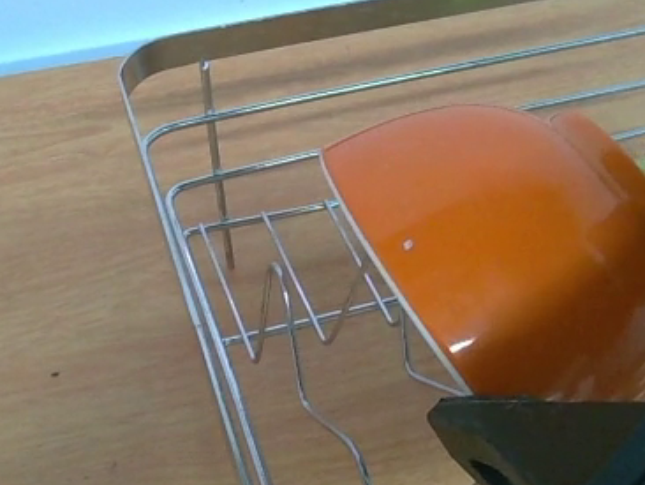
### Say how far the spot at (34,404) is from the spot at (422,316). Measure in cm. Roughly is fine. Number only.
20

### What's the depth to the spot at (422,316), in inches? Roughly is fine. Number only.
6

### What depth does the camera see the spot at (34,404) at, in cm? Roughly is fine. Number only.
27

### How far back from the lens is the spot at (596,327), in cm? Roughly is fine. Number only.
15

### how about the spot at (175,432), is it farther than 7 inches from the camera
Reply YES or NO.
YES.

